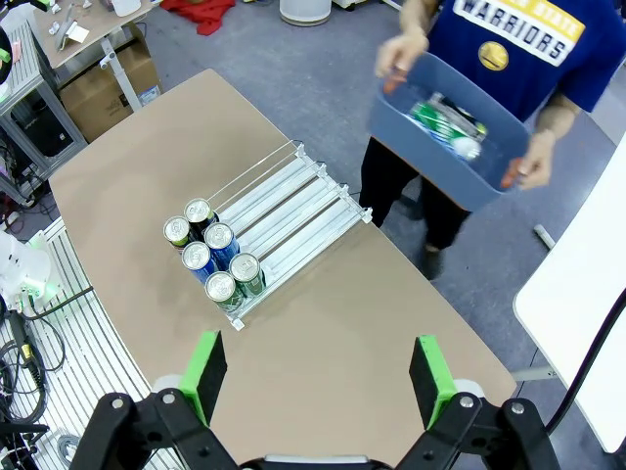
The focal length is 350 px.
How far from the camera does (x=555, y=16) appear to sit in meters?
0.443

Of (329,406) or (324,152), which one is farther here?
(324,152)

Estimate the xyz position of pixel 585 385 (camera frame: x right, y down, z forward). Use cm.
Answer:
(70.6, 36.2, 66.5)

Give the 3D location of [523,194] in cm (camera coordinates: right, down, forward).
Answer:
(128.2, -30.4, 187.7)

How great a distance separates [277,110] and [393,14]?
1478 millimetres

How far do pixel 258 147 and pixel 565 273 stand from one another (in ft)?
2.847

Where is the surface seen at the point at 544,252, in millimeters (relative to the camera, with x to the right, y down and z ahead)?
(1338, 43, 1747)

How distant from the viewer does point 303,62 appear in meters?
2.152

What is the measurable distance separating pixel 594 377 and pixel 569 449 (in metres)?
1.194

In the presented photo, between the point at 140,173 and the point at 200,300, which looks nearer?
the point at 200,300

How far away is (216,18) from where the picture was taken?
226.8 cm

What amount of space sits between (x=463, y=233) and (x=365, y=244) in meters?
1.212

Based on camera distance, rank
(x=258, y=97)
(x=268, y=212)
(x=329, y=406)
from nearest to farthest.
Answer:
(x=329, y=406) → (x=268, y=212) → (x=258, y=97)

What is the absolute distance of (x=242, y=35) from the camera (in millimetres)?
2250

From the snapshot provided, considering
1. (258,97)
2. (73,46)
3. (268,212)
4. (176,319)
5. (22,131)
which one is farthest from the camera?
(258,97)

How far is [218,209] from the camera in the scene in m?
0.787

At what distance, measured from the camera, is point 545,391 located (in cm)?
146.7

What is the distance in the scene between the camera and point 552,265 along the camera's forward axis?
2.549ft

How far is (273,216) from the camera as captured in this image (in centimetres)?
77.8

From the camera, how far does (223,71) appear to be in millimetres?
2104

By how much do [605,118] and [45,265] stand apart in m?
3.928

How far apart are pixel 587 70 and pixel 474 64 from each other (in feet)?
0.865
